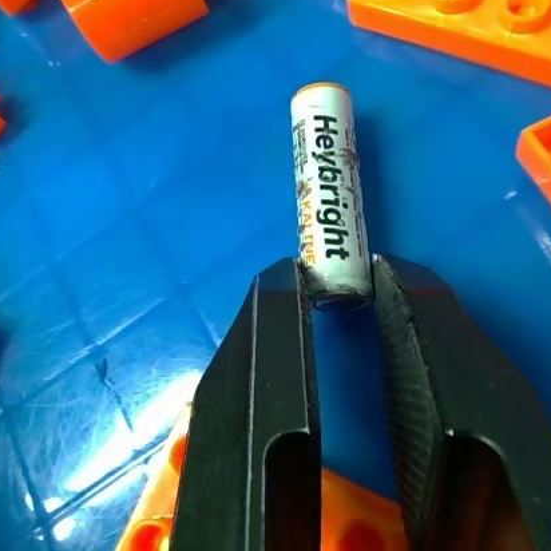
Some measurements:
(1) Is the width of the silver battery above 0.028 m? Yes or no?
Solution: no
